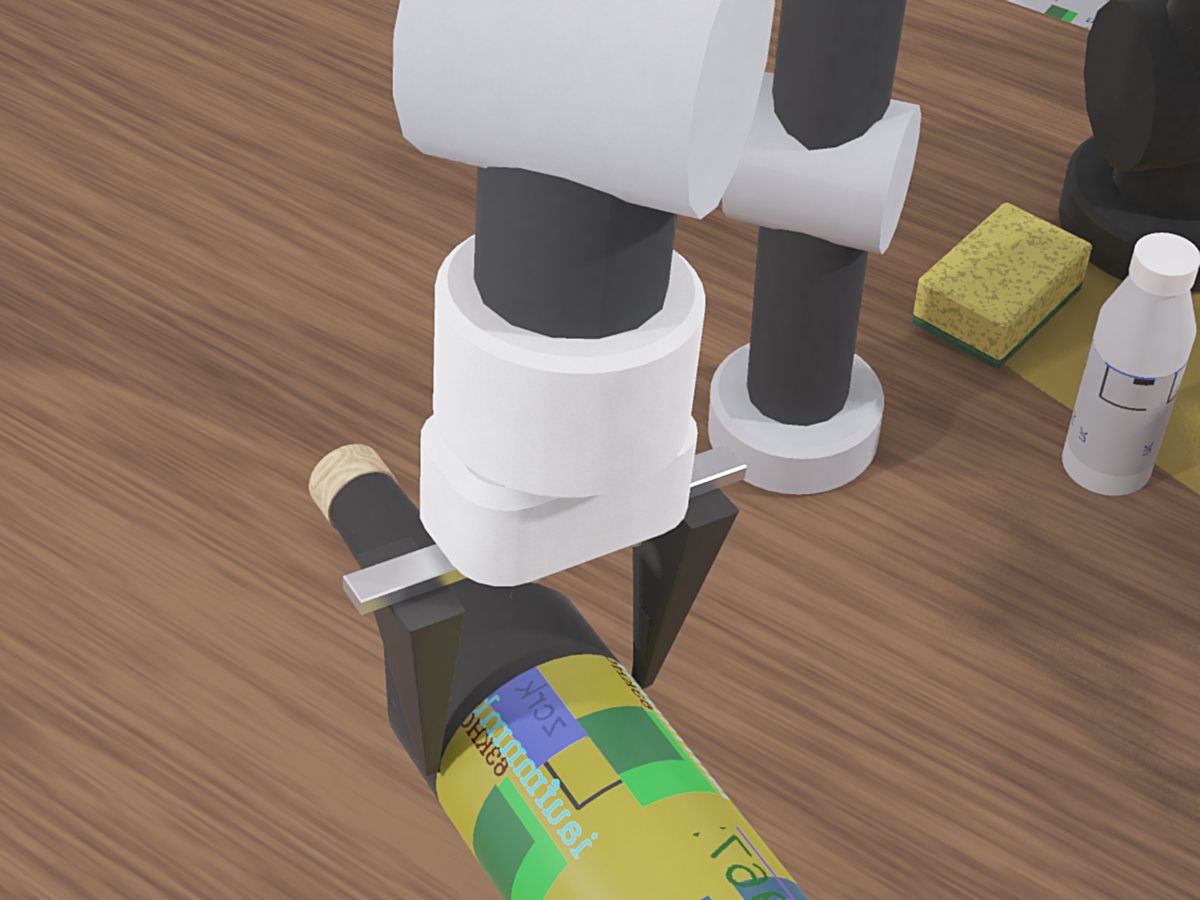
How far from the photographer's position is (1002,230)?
104.9 centimetres

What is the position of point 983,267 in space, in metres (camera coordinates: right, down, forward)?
(0.212, -0.101, 1.028)

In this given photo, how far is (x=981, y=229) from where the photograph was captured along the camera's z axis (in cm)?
105.0

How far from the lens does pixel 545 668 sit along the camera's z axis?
59.7 centimetres

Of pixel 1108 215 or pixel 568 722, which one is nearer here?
pixel 568 722

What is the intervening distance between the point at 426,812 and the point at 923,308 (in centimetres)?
40.5

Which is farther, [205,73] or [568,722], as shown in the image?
[205,73]

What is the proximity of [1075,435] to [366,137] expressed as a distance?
48.2 cm

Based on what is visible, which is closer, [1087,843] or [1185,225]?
[1087,843]

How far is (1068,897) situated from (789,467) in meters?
0.254

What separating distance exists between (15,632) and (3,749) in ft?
0.223

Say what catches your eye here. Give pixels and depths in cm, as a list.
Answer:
- sponge [1001,284]: 101.9 cm

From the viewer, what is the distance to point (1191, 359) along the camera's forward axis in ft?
3.371

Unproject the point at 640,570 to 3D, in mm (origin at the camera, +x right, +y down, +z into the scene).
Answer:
(13, 39, 607)

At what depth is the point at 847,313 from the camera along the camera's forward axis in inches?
35.38

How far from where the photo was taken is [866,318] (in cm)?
105.2

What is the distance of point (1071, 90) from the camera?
47.09 inches

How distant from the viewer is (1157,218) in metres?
1.055
